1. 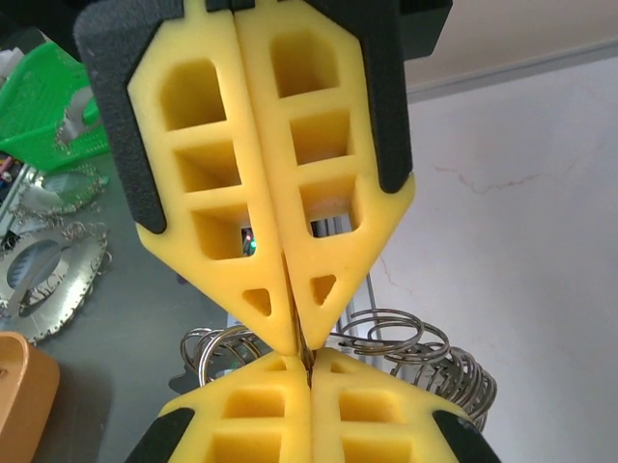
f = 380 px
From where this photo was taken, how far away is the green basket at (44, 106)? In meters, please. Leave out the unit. 0.818
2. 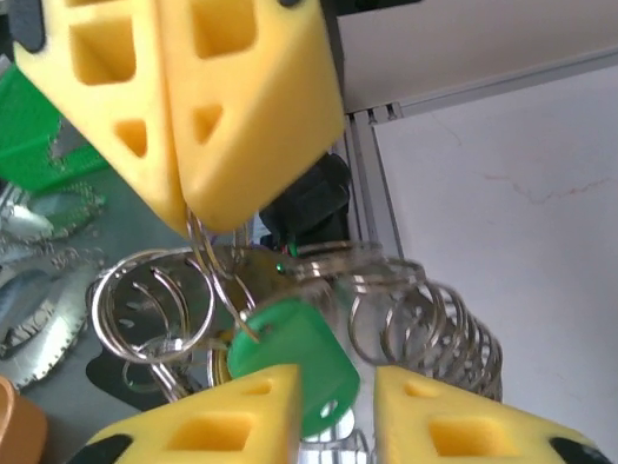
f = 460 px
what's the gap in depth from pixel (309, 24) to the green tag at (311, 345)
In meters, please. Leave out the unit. 0.035
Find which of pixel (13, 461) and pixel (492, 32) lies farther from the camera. pixel (492, 32)
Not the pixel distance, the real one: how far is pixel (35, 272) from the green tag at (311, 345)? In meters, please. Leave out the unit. 0.645
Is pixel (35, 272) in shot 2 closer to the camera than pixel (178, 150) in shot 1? Nope
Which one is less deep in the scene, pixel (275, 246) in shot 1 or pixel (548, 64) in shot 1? pixel (275, 246) in shot 1
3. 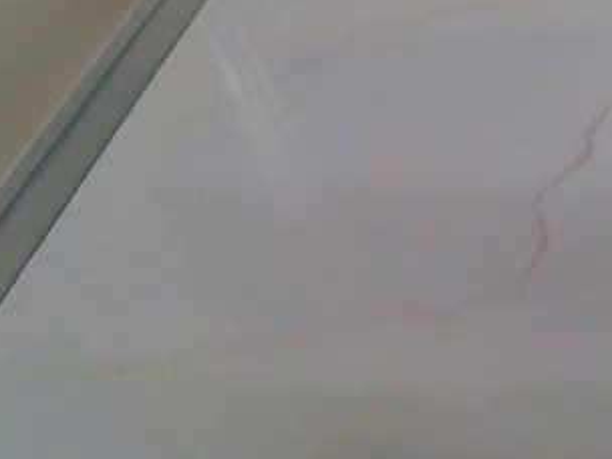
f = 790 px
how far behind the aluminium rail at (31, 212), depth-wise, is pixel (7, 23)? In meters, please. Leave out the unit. 0.088
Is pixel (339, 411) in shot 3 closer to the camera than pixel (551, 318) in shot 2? Yep
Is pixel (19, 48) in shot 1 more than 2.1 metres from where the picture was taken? Nope
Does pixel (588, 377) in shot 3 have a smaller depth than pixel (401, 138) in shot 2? Yep
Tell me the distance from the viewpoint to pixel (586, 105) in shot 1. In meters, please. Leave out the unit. 0.515
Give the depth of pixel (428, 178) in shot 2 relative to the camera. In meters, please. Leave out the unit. 0.553
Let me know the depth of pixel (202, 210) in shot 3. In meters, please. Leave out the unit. 0.287
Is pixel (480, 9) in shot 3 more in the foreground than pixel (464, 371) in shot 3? Nope
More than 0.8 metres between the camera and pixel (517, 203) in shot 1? Nope
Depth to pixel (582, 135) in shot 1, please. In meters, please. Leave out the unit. 0.487
